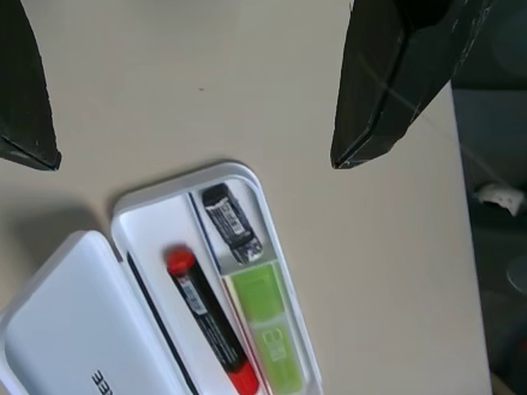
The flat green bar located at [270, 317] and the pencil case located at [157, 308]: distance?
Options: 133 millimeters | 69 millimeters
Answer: 69 millimeters
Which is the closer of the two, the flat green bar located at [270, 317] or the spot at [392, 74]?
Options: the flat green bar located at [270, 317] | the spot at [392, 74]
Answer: the spot at [392, 74]
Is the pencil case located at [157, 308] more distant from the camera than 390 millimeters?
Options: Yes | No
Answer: No
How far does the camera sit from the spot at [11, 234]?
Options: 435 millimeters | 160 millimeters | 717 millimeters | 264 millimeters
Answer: 264 millimeters
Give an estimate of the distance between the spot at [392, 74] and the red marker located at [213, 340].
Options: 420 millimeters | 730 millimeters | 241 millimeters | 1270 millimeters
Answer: 241 millimeters
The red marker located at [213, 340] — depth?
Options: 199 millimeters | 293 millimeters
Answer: 293 millimeters
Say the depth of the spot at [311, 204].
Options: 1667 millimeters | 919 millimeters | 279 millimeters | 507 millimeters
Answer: 279 millimeters
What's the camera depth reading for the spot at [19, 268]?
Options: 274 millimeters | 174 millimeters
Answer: 274 millimeters
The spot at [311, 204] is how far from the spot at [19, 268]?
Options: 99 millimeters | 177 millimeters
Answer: 177 millimeters
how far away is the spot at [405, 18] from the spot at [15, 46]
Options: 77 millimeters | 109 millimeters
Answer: 77 millimeters
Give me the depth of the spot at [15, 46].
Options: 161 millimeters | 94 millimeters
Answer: 94 millimeters
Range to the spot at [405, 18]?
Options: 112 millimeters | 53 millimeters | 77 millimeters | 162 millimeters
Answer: 77 millimeters
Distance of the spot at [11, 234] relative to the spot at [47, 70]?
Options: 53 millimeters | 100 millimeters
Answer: 100 millimeters
